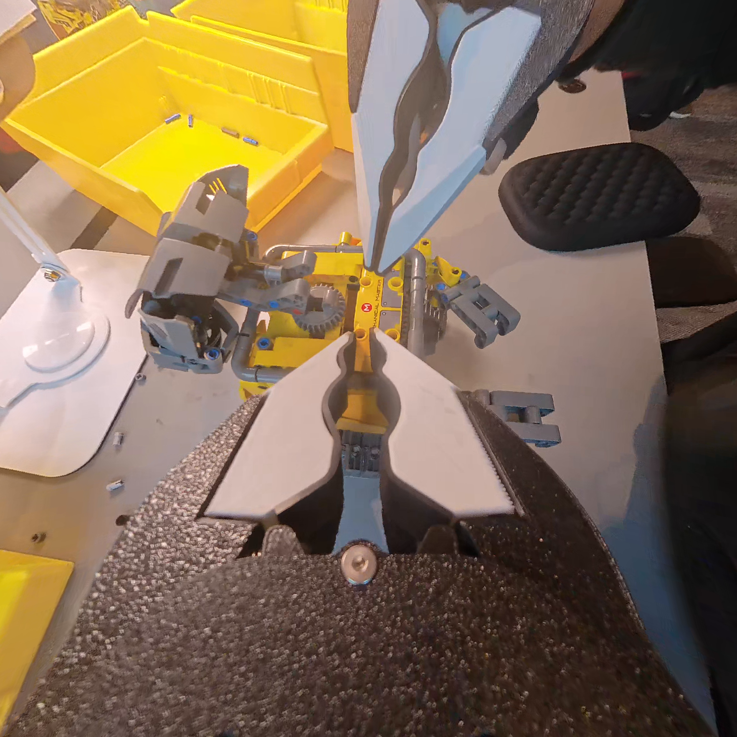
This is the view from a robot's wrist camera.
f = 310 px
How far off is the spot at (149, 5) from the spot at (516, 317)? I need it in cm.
It's about 64.4 cm.
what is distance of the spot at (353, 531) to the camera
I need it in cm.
I'd estimate 22.1 cm.
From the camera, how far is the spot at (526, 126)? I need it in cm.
Maybe 13.8 cm.
